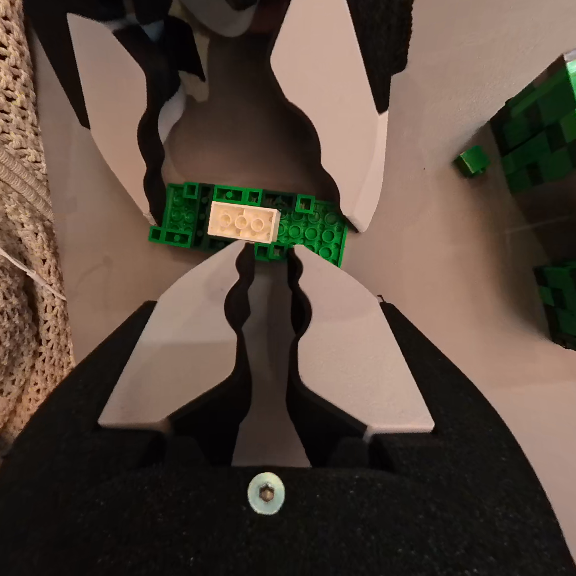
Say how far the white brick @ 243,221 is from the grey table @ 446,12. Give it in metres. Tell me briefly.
Looks like 0.127 meters.
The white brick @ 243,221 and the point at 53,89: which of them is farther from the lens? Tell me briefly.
I think the point at 53,89.
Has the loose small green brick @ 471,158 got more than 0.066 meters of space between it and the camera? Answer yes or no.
yes
